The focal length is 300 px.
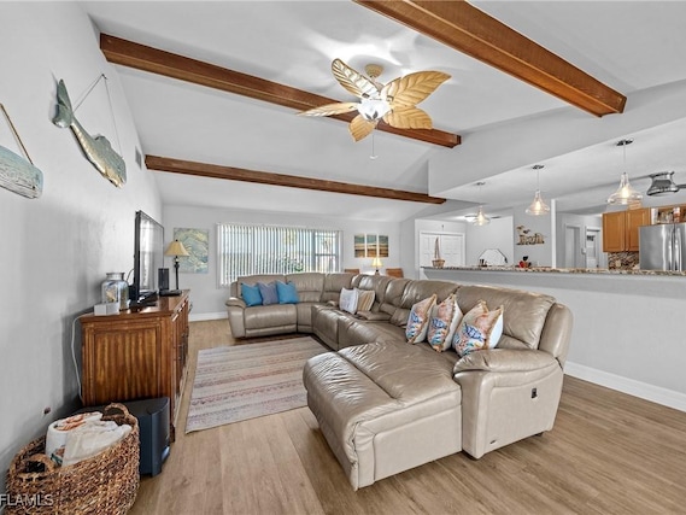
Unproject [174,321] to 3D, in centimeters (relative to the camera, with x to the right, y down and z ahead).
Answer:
(-115, 44, 212)

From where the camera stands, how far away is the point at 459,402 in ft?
5.71

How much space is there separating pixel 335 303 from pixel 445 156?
290 centimetres

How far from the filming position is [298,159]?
5.01 metres

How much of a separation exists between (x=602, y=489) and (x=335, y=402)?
1.46m

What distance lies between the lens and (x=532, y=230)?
550 cm

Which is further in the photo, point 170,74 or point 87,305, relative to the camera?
point 170,74

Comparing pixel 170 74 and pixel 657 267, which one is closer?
pixel 170 74

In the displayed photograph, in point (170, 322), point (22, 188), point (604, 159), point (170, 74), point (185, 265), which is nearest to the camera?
point (22, 188)

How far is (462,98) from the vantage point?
3076mm

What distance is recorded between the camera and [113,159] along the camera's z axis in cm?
261

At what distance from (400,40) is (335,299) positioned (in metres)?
3.94

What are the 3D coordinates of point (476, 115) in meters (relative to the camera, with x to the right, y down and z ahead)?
(1.58, -1.67, 3.44)

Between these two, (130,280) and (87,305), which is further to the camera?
(130,280)

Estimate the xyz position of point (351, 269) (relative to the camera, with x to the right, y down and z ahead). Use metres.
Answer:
(0.24, 0.31, 7.75)

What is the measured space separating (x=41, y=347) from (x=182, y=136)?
3.44m

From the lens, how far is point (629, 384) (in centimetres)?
257

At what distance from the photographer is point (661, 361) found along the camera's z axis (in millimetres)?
2408

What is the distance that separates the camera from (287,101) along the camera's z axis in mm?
3039

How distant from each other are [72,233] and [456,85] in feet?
10.7

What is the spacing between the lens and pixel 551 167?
341 cm

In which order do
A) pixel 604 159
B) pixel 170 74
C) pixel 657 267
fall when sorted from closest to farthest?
pixel 170 74
pixel 604 159
pixel 657 267

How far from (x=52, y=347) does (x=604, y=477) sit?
309cm
